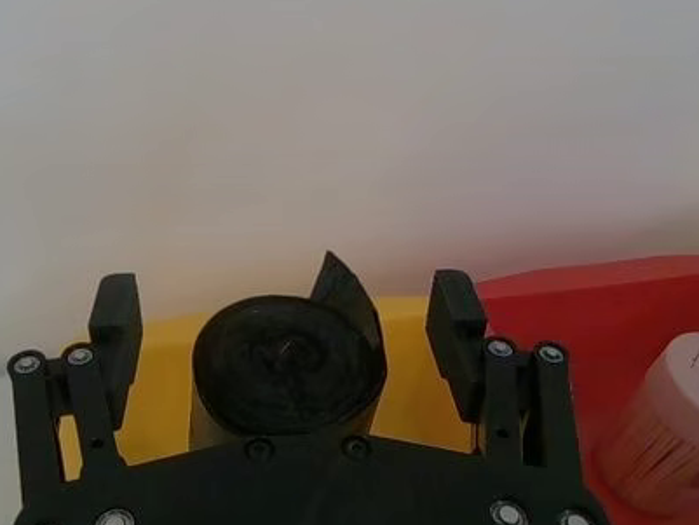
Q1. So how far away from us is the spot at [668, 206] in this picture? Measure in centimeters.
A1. 41.2

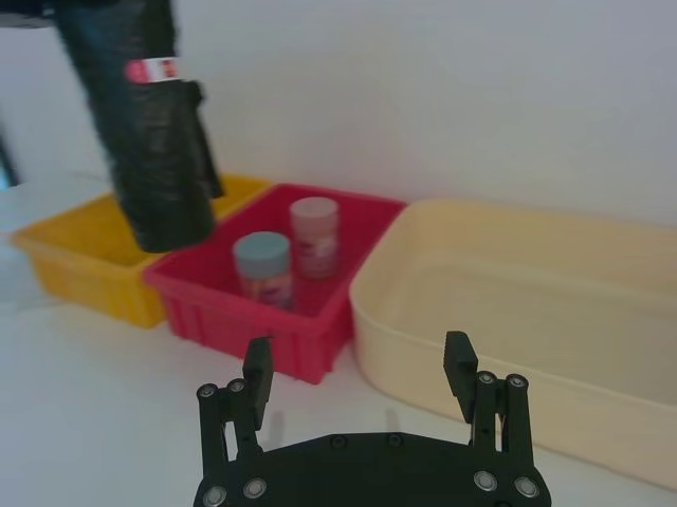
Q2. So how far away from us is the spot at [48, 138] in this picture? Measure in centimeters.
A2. 70.4

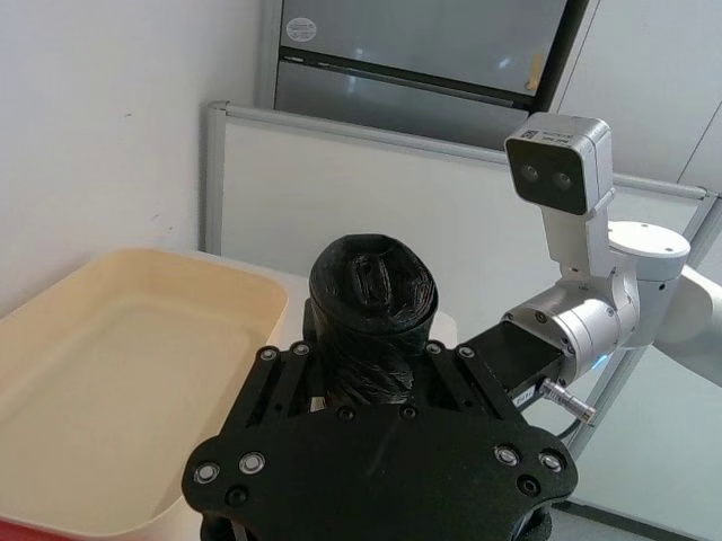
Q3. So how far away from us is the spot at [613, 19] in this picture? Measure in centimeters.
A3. 82.6

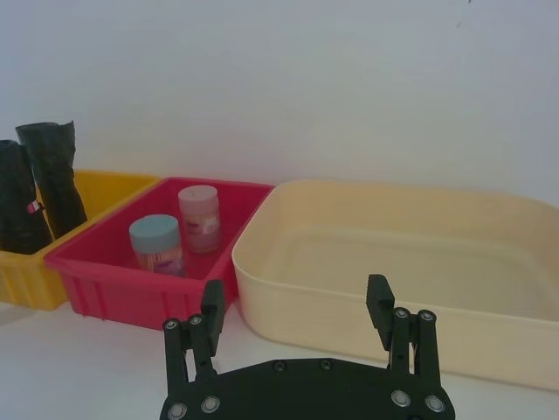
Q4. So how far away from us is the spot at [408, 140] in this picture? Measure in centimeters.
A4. 46.2

